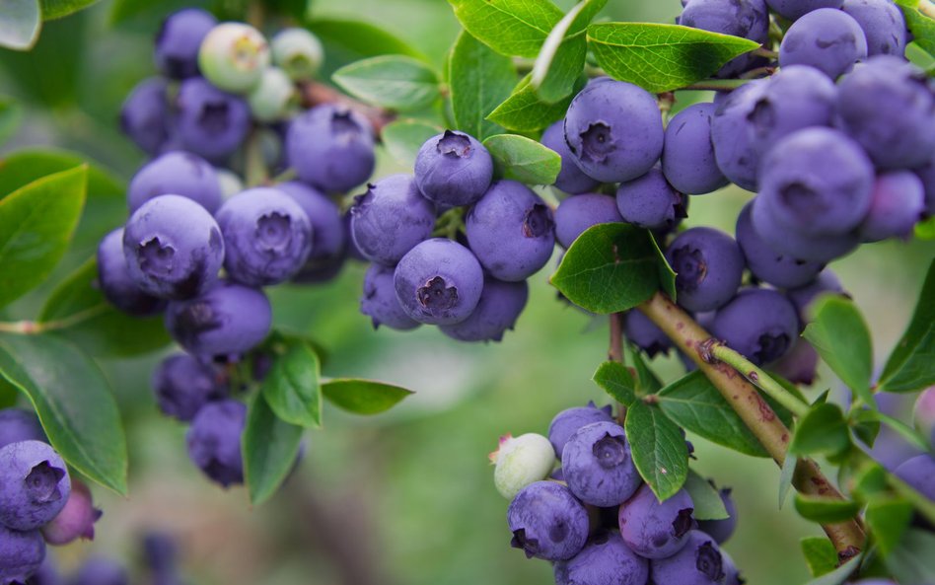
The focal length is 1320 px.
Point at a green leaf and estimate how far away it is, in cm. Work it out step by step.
Location: (663, 52)
Endpoints: (592, 50), (757, 46)
Size in the image = sqrt((757 - 592)^2 + (50 - 46)^2) = 165 px
True size ≈ 2.3 cm
Distance from the camera = focal length * true size / size in the image = 1320 * 2.3 / 165 = 18.4 cm
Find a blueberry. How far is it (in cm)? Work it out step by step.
Location: (221, 321)
Endpoints: (166, 328), (271, 313)
Size in the image = sqrt((271 - 166)^2 + (328 - 313)^2) = 106 px
True size ≈ 1.7 cm
Distance from the camera = focal length * true size / size in the image = 1320 * 1.7 / 106 = 21.2 cm
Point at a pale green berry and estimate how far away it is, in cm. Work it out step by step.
Location: (234, 56)
Endpoints: (207, 79), (261, 34)
Size in the image = sqrt((261 - 207)^2 + (79 - 34)^2) = 70 px
True size ≈ 1.3 cm
Distance from the camera = focal length * true size / size in the image = 1320 * 1.3 / 70 = 24.5 cm
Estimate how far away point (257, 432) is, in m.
0.219
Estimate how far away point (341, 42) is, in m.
0.267
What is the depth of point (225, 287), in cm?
21.4
